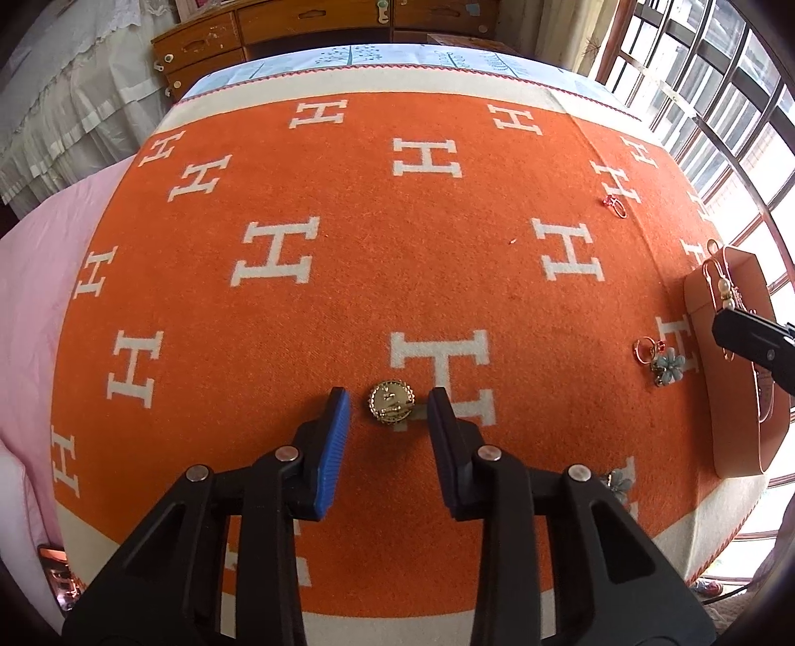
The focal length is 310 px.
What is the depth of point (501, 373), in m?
0.133
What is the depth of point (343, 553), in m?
0.100
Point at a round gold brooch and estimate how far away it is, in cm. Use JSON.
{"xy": [392, 401], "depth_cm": 12.5}
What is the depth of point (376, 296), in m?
0.148
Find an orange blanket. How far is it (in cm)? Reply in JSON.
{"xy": [348, 278], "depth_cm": 15.2}
